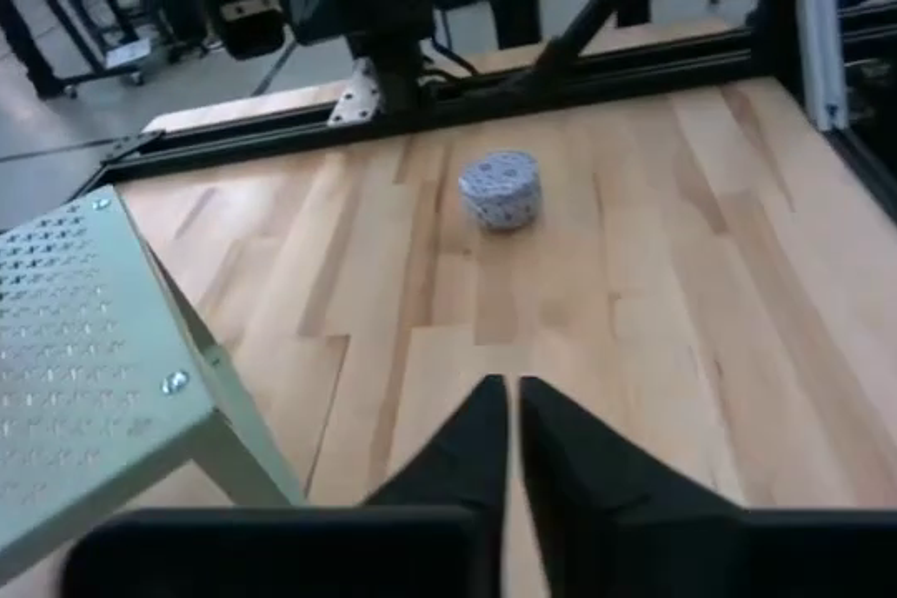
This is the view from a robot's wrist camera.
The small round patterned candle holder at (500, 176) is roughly 6 cm across.
